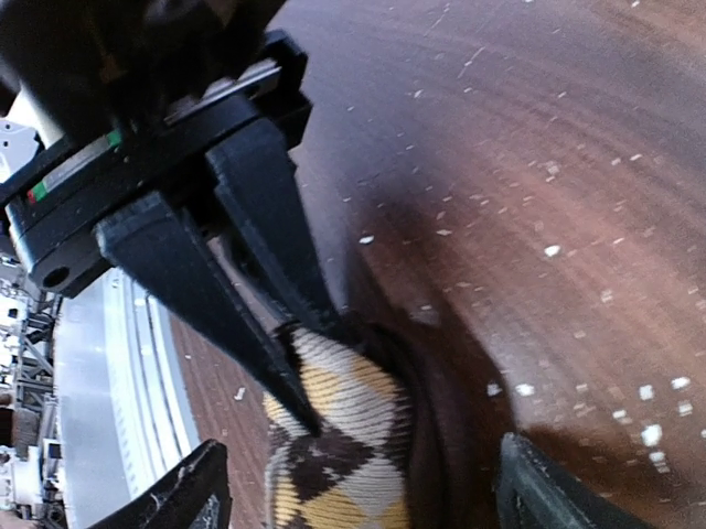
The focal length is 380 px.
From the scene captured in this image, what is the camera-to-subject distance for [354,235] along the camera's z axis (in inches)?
6.09

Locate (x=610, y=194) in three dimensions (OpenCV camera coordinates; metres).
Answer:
(0.076, -0.020, 0.094)

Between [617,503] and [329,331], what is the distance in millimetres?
94

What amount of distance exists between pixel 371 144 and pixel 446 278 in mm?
74

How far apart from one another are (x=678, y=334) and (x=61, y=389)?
0.805m

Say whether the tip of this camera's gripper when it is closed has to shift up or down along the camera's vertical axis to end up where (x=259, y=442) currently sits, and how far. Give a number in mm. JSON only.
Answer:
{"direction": "down", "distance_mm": 30}

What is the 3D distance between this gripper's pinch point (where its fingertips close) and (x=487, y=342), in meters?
0.051

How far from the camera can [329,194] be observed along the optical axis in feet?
0.563

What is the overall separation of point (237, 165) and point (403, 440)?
0.077 meters

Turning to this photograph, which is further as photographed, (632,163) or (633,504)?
(632,163)

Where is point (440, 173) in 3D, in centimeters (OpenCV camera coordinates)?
(3.1, -3.3, 13.5)

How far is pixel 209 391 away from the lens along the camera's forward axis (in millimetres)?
194

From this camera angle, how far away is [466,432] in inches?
3.86

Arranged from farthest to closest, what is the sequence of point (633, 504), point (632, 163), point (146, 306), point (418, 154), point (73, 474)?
1. point (73, 474)
2. point (146, 306)
3. point (418, 154)
4. point (632, 163)
5. point (633, 504)

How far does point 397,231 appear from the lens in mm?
141

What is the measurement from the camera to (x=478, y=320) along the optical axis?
11.2 centimetres

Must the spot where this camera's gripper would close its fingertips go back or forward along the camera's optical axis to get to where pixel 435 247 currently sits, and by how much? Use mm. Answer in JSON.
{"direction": "forward", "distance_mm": 37}

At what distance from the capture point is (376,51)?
18.2cm

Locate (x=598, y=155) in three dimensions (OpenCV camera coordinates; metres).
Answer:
(0.076, -0.033, 0.098)

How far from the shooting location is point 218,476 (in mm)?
78

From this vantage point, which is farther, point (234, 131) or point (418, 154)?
point (418, 154)

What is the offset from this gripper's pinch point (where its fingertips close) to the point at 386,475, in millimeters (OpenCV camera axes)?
(5, -2, -11)

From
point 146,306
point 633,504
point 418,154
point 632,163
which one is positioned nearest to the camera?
point 633,504

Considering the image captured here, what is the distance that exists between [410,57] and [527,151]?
8.5 cm

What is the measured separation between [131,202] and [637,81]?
6.10 inches

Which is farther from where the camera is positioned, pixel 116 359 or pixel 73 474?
pixel 73 474

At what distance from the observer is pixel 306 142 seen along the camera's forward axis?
19.6cm
